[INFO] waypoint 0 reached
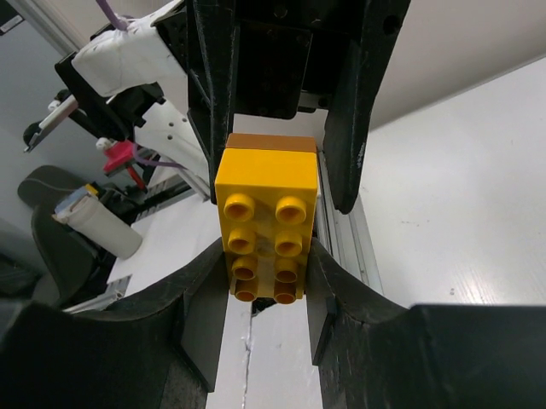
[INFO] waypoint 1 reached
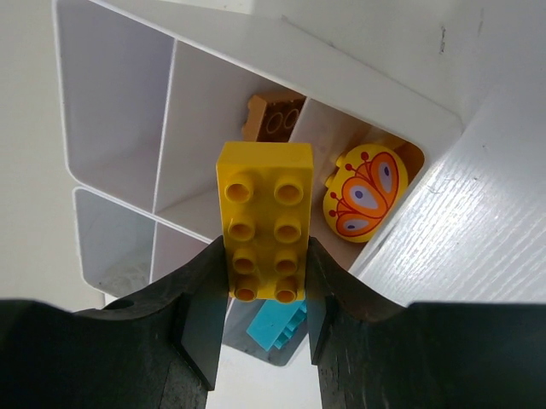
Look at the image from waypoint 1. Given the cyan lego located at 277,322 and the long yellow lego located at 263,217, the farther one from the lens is the cyan lego.
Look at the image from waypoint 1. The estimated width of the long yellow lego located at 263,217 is 1.2 in.
